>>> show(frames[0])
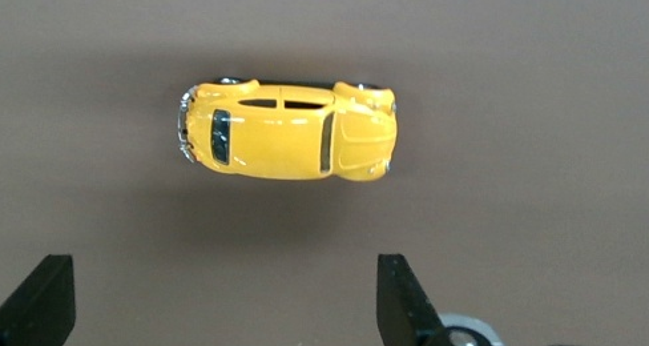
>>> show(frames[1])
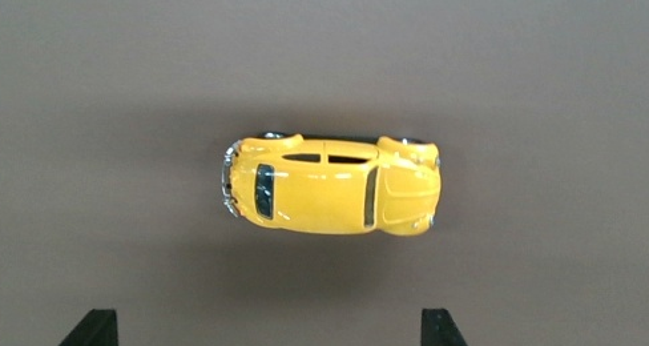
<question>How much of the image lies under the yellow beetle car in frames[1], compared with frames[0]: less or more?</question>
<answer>less</answer>
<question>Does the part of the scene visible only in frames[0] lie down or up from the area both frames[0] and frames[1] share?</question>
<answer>down</answer>
